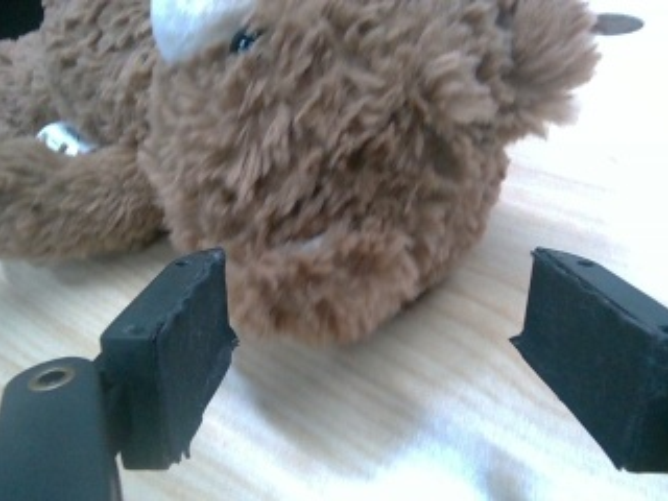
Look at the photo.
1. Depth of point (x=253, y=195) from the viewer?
4.5in.
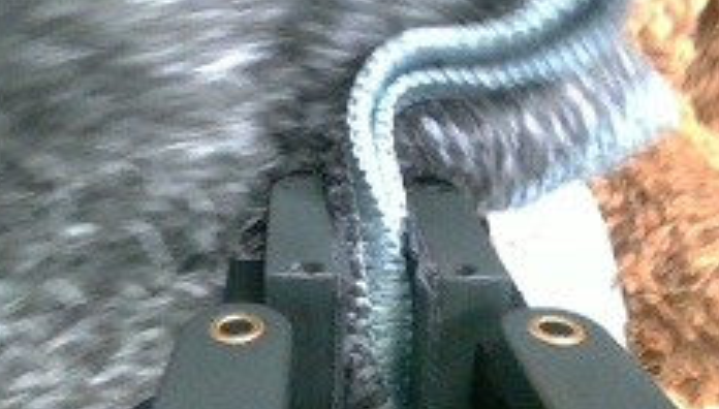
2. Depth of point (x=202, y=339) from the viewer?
2.7in.
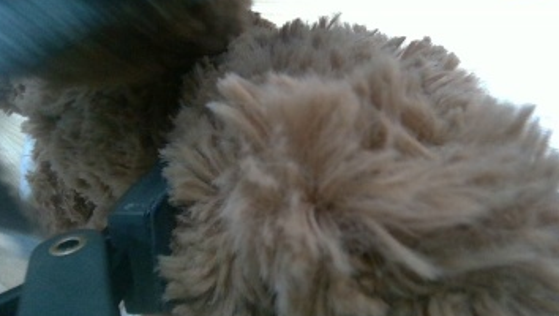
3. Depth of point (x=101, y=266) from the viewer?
2.6in.
